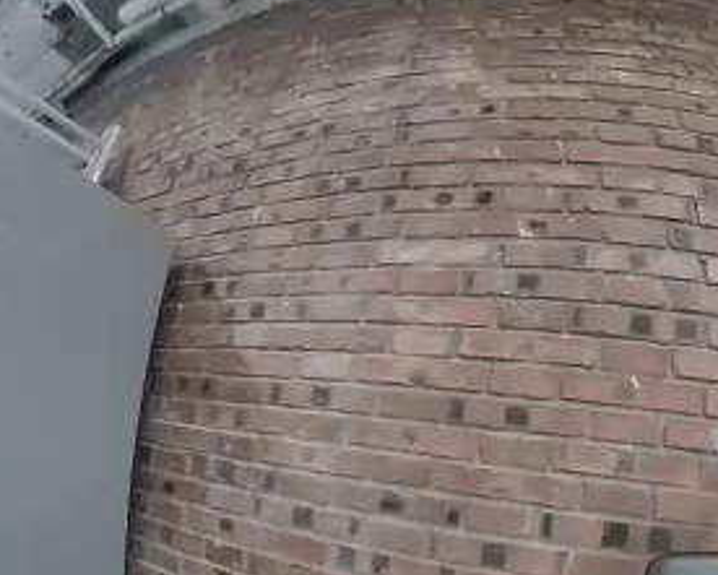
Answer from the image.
The nearer to the camera, of the spot at (469, 199) and the spot at (516, 321), is the spot at (516, 321).
The nearer to the camera, of the spot at (706, 503) and the spot at (526, 251), is the spot at (706, 503).
The depth of the spot at (352, 355) is 30.4 inches.
Looking through the camera, the spot at (347, 318) is about 31.8 inches away.
Along the camera's viewing axis, the spot at (643, 217) is 26.7 inches out.
distance from the spot at (352, 355) to the spot at (706, 503) is roughly 27.7 inches
